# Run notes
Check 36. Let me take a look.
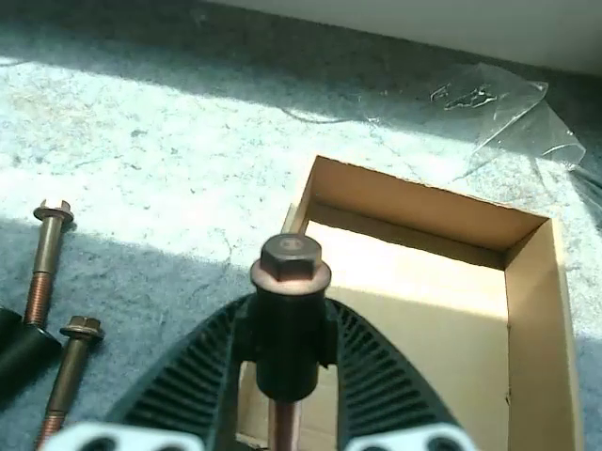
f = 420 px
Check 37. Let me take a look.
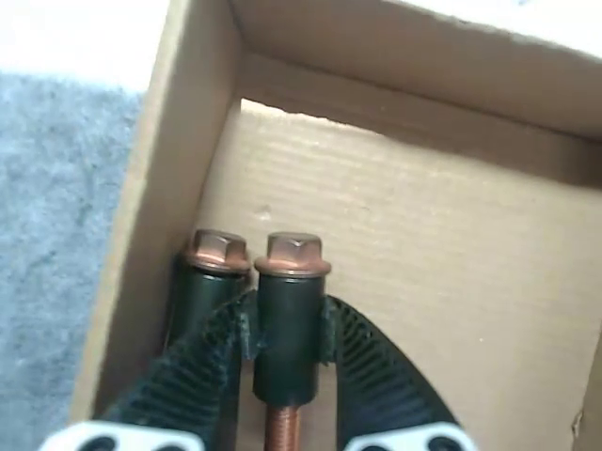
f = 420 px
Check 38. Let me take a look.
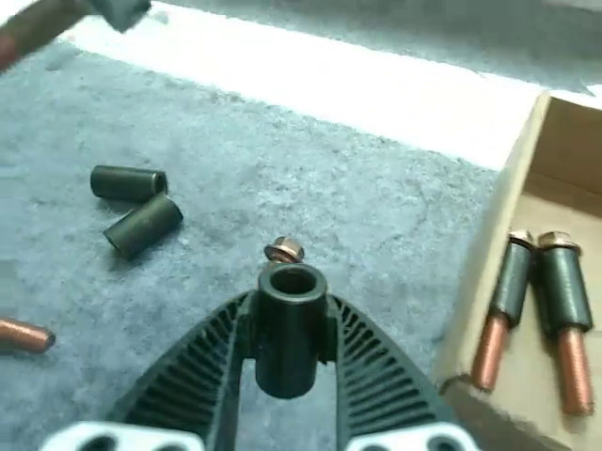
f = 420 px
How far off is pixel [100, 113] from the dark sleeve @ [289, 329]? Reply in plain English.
The dark sleeve @ [289, 329] and pixel [100, 113] are 9.0 inches apart.
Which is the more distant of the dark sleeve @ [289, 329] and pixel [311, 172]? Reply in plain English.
Comparing how far the dark sleeve @ [289, 329] and pixel [311, 172] are from the camera, the farther is pixel [311, 172].
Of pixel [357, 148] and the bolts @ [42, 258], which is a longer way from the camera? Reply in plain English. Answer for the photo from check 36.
Between pixel [357, 148] and the bolts @ [42, 258], the greater distance from the camera belongs to pixel [357, 148].
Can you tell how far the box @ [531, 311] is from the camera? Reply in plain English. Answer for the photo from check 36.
The range from the camera to the box @ [531, 311] is 9.7 inches.
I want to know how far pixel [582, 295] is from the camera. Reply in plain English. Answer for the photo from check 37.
Relative to the camera, pixel [582, 295] sits at a depth of 5.9 inches.
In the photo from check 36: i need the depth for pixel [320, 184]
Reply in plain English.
Looking through the camera, pixel [320, 184] is about 10.7 inches away.
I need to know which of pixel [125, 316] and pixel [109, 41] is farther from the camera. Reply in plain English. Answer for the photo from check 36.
Ranking pixel [125, 316] and pixel [109, 41] by depth, the farther comes out as pixel [109, 41].
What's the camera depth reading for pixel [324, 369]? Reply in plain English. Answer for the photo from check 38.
Looking through the camera, pixel [324, 369] is about 7.0 inches away.
